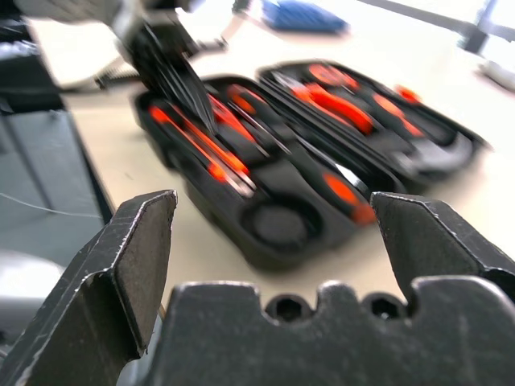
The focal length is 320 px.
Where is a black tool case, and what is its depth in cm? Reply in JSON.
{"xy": [326, 133], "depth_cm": 30.0}
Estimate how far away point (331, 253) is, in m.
0.224
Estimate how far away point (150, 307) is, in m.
0.072
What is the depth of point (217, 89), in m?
0.367
